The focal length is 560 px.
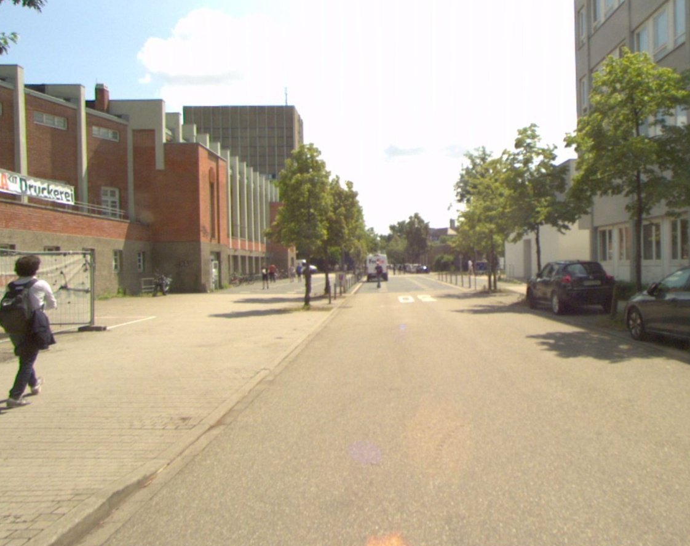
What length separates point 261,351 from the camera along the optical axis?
11557 millimetres

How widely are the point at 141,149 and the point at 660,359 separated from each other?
3275cm

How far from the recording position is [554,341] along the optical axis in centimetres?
1095

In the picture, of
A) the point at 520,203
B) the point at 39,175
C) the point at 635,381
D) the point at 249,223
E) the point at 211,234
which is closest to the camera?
the point at 635,381

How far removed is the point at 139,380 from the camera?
29.5 ft

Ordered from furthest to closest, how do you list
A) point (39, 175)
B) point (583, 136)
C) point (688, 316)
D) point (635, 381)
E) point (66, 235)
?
point (39, 175), point (66, 235), point (583, 136), point (688, 316), point (635, 381)

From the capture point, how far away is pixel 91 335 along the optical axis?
49.1 feet

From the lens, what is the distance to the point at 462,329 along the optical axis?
13.3 meters

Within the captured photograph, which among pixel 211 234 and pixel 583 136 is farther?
pixel 211 234

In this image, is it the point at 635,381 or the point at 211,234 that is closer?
the point at 635,381

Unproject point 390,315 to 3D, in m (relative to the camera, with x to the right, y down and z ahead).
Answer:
(1.63, 1.38, 18.03)

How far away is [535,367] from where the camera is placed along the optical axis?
8.40 metres

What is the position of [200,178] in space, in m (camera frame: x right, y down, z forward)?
(-8.26, -5.67, 35.10)

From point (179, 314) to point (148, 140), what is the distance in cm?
1815

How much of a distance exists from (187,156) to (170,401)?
2963 cm

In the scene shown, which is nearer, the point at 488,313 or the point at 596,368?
the point at 596,368

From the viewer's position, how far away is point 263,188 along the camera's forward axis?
6447 centimetres

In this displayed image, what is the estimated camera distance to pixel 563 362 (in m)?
8.75

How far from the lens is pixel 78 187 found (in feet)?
106

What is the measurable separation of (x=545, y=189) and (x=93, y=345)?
14782mm

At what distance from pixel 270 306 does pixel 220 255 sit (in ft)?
55.0

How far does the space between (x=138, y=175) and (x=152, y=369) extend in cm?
2792

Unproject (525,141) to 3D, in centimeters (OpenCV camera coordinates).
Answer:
(670, -477, 1961)
